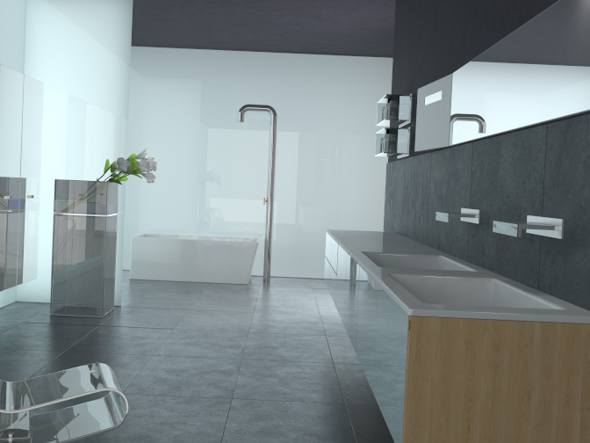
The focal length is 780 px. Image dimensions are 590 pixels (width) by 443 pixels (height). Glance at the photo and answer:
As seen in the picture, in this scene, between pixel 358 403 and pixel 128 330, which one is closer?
pixel 358 403

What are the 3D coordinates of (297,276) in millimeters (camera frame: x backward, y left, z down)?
(-13186, -36, 928)

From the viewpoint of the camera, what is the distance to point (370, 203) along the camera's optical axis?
13.2 metres

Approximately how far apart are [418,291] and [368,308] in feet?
0.94

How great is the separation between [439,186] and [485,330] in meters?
3.27

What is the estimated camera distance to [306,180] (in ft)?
43.0

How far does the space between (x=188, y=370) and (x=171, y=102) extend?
755 cm

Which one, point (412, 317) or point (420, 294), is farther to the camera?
point (420, 294)

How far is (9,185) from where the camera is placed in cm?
777

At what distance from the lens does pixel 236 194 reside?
516 inches

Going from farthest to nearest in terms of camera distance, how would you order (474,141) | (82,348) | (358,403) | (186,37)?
1. (186,37)
2. (82,348)
3. (358,403)
4. (474,141)

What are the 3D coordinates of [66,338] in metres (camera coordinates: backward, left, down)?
(-7.32, 2.16, 1.11)

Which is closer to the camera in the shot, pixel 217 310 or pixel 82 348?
pixel 82 348

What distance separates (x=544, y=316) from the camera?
2.88 meters

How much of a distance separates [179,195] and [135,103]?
171 centimetres

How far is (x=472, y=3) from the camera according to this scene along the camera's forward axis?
17.3ft

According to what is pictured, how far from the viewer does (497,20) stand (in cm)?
464

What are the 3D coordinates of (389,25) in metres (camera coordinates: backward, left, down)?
(-10.58, -1.28, -2.67)

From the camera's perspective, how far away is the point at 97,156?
9242 mm

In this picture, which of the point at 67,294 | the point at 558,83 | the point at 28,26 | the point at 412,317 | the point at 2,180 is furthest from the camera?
the point at 28,26

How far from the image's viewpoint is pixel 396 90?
883cm

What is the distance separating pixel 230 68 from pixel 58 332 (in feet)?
21.9

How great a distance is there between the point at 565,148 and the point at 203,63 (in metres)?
10.3
